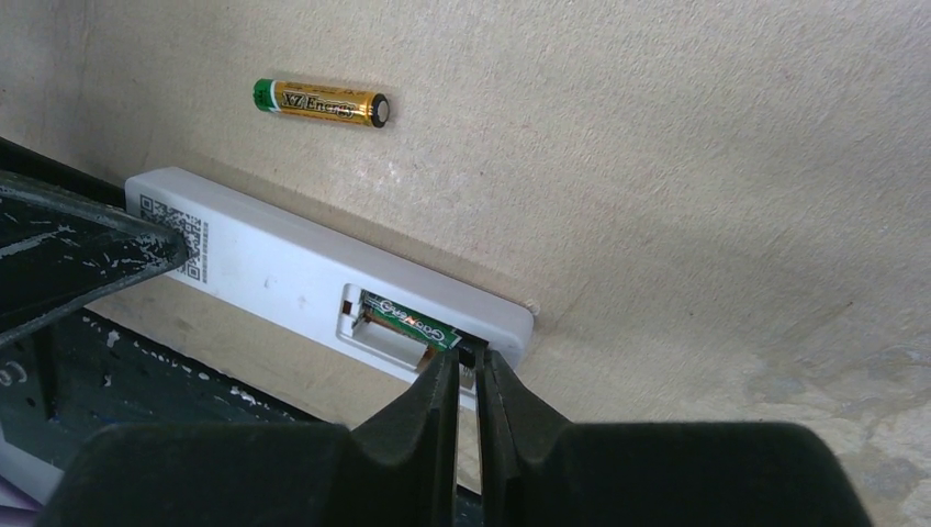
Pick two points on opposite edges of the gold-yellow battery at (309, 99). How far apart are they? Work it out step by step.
Actual size: about 4.3 cm
Opposite edges: (254, 91), (389, 112)
Size in the image = sqrt((389 - 254)^2 + (112 - 91)^2) = 137 px
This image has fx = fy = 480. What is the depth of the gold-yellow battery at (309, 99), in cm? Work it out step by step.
Depth = focal length * actual size / size in the image = 480 * 4.3 / 137 = 15.1 cm
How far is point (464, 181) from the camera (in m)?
0.151
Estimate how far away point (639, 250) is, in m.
0.144
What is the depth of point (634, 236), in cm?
14.3
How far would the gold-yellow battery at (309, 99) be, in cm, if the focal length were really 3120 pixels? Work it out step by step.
Depth = focal length * actual size / size in the image = 3120 * 4.3 / 137 = 97.9 cm
